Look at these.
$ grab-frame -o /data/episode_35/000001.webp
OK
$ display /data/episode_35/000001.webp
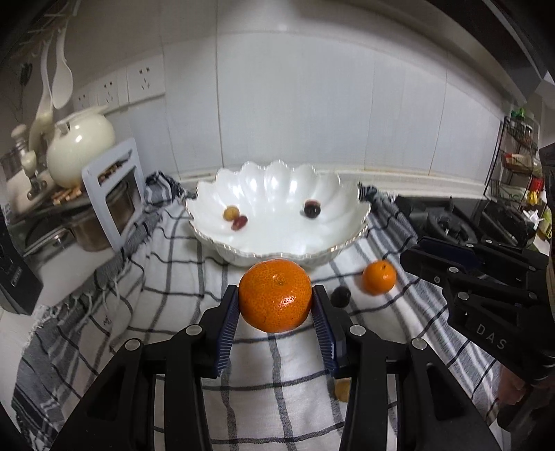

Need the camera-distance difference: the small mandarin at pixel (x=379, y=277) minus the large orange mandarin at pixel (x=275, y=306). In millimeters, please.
138 millimetres
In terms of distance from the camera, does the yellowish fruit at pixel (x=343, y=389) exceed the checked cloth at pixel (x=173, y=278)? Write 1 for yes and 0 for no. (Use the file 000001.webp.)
0
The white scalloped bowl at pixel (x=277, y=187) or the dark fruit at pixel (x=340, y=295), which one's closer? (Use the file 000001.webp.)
the dark fruit
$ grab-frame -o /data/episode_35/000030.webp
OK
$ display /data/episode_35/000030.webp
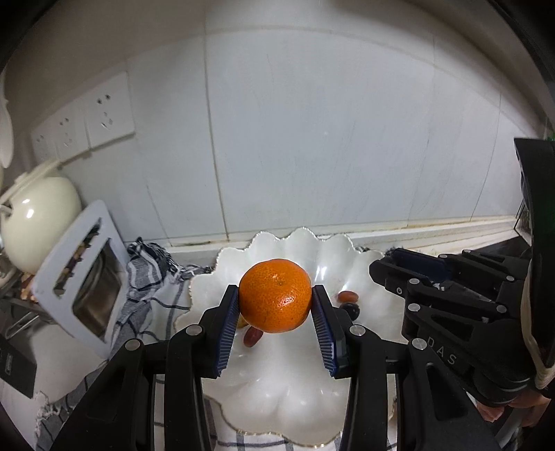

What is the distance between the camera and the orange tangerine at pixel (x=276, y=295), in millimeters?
105 millimetres
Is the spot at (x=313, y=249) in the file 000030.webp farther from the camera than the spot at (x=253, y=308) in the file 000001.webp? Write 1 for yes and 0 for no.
1
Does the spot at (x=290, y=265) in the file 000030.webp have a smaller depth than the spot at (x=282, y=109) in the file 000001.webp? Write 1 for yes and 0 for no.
1
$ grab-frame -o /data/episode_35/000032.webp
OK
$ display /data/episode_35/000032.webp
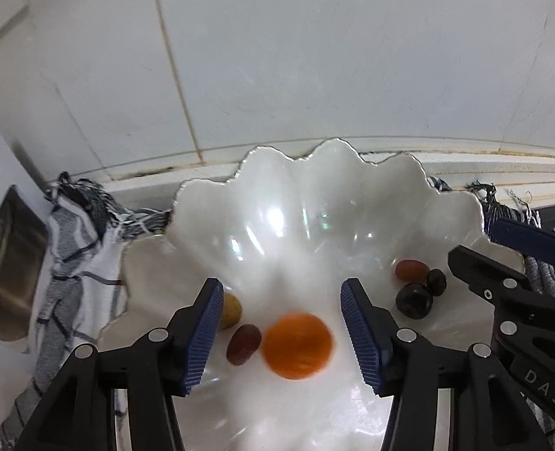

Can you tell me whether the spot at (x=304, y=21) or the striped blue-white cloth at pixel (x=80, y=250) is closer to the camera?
the spot at (x=304, y=21)
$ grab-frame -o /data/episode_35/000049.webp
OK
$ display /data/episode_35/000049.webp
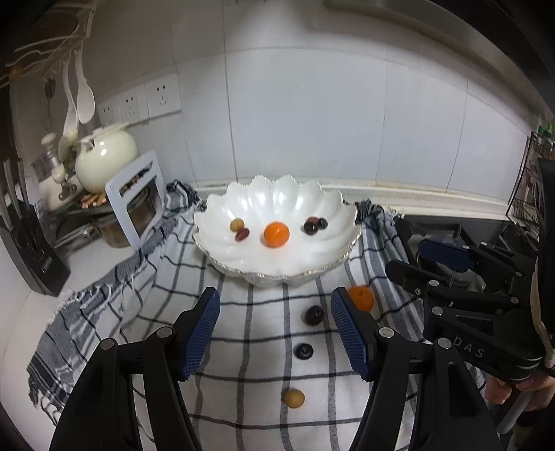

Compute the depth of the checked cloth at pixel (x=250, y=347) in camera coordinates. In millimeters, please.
244 millimetres
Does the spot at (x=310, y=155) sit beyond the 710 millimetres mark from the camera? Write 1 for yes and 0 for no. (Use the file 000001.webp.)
0
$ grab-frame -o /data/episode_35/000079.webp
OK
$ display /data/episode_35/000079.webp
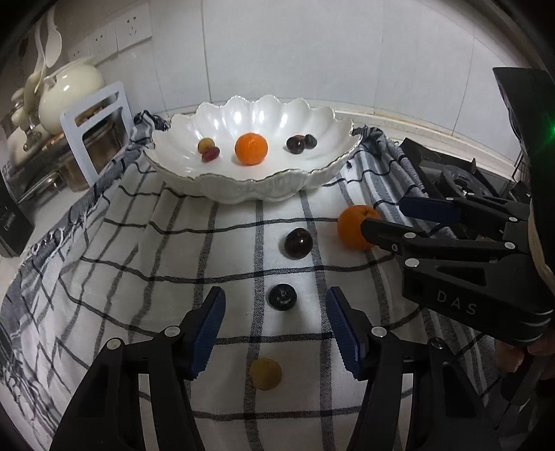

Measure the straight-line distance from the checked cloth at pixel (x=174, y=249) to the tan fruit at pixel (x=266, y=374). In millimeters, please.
149 millimetres
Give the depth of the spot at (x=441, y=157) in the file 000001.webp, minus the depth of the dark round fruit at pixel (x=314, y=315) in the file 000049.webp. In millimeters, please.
221 millimetres
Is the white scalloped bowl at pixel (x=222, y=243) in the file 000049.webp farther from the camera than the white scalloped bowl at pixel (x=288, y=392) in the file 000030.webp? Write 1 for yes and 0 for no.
1
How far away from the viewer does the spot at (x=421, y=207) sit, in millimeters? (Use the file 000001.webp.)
326 millimetres
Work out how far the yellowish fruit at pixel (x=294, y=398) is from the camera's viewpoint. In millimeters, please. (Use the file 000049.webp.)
177 millimetres
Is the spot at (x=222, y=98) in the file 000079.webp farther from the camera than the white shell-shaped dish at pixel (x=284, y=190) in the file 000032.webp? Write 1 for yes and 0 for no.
1
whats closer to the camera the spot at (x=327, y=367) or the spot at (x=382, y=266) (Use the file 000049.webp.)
the spot at (x=327, y=367)
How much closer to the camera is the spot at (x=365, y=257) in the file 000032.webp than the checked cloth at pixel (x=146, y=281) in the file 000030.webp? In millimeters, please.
66 millimetres
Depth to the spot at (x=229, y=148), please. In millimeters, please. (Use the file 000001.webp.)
415 millimetres
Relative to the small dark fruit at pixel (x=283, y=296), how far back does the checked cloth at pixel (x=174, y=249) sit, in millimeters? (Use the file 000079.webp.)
41 millimetres
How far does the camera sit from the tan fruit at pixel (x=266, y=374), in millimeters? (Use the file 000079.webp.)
116 millimetres
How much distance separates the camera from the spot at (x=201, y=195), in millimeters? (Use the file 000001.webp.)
337 millimetres
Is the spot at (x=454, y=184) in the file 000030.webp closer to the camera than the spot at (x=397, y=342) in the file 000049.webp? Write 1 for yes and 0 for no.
0
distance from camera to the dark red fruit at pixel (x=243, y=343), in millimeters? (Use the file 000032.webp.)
170 millimetres
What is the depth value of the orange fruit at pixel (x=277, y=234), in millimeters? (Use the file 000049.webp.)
353 millimetres
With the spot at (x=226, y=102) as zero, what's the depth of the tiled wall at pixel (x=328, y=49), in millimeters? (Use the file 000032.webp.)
-32 millimetres
